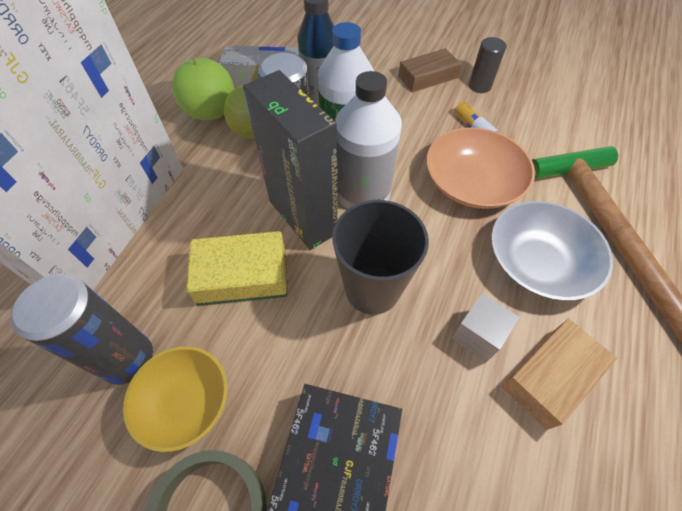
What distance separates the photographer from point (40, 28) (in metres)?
0.317

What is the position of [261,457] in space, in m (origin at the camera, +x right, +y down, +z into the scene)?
(-0.071, 0.181, 0.365)

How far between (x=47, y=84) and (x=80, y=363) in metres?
0.230

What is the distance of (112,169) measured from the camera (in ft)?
1.400

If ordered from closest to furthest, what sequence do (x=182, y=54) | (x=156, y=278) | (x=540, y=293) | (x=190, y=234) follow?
(x=540, y=293), (x=156, y=278), (x=190, y=234), (x=182, y=54)

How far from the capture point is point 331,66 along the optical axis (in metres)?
0.444

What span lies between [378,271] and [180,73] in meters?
0.370

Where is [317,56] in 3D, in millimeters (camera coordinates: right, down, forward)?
(-30, -254, 520)

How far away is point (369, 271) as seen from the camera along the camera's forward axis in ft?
1.507

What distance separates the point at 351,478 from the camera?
326mm

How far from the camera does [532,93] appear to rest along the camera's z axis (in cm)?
62.7

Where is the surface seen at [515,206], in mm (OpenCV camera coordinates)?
(201, -57, 471)

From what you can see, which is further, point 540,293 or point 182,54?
point 182,54

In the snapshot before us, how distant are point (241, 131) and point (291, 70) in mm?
133

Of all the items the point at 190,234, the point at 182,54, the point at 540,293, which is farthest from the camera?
the point at 182,54

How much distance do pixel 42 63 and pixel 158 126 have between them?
15.1cm

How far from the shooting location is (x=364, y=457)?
33.4 centimetres

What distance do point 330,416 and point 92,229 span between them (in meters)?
0.308

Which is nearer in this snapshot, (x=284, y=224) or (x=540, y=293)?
(x=540, y=293)

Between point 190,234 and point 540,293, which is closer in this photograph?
point 540,293

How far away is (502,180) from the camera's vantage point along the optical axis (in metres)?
0.529

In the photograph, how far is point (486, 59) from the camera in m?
0.581

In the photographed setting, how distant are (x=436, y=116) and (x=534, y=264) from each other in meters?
0.267
